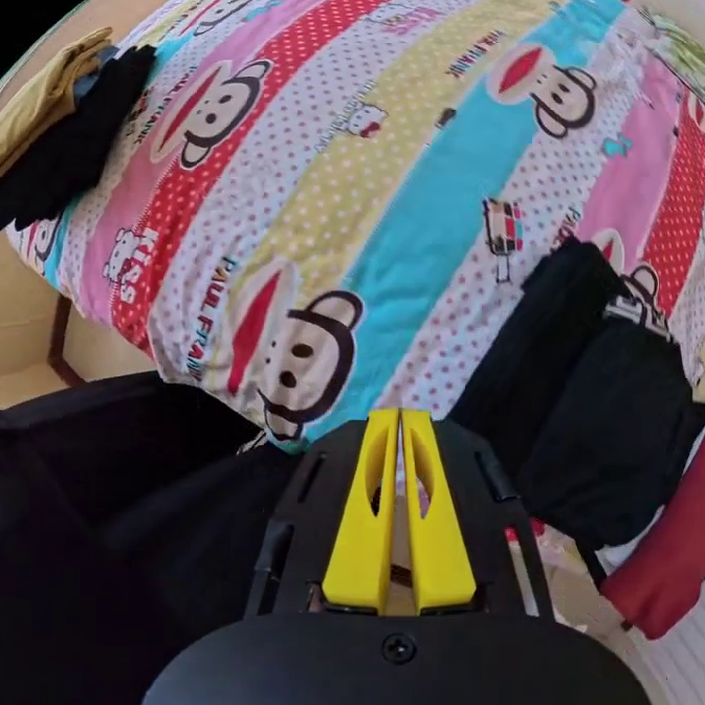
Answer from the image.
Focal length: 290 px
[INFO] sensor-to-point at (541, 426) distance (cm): 26
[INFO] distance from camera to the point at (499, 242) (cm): 30
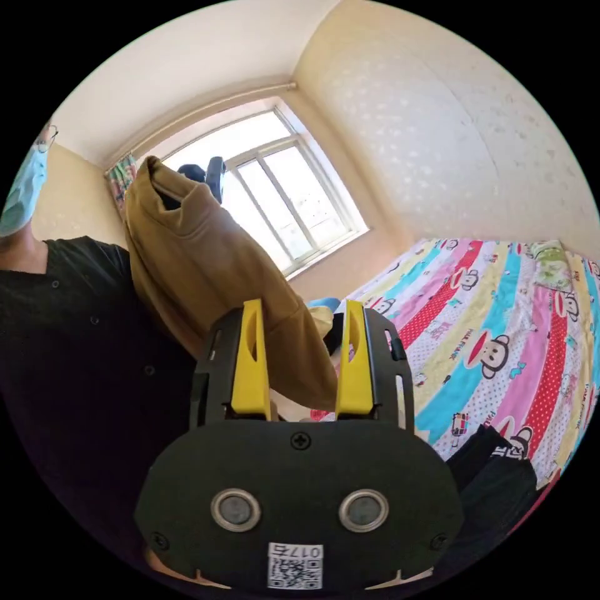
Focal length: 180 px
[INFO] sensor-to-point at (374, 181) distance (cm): 133
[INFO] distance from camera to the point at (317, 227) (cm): 160
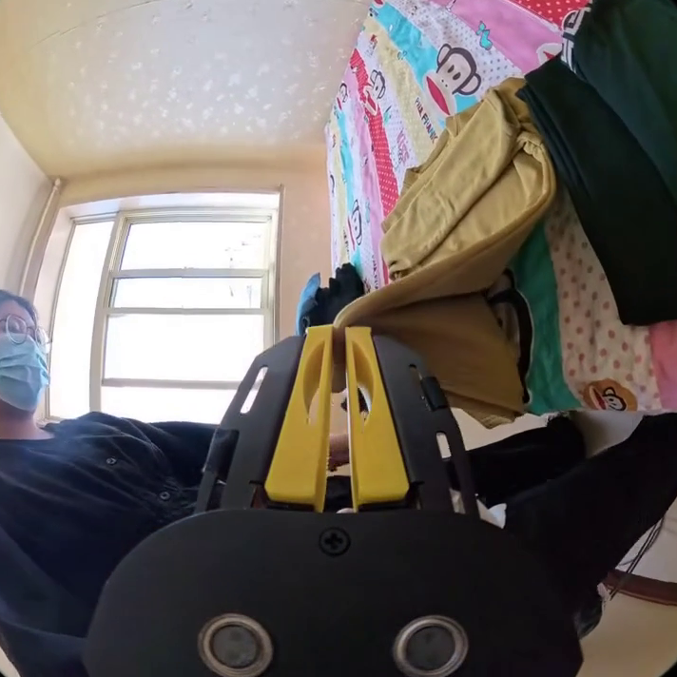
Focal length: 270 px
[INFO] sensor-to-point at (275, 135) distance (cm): 136
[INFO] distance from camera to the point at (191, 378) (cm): 147
